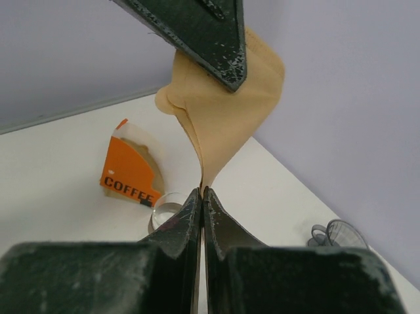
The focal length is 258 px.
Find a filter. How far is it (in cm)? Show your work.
Location: (223, 111)
Opposite edges: (173, 68), (252, 134)
Apparent size = √((252 - 173)² + (134 - 68)²) = 103 px
Real size ≈ 5.8 cm
Distance = focal length · real size / apparent size = 258 · 5.8 / 103 = 14.5 cm
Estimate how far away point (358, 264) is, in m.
0.03
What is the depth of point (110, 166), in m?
0.47
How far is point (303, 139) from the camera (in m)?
0.69
